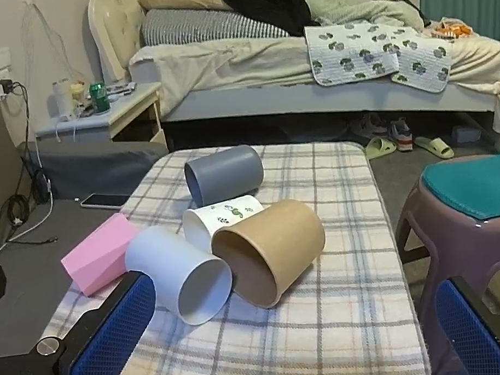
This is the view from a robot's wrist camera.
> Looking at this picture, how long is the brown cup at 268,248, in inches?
approx. 4.1 in
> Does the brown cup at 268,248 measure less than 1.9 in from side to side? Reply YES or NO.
NO
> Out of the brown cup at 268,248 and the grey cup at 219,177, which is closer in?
the brown cup
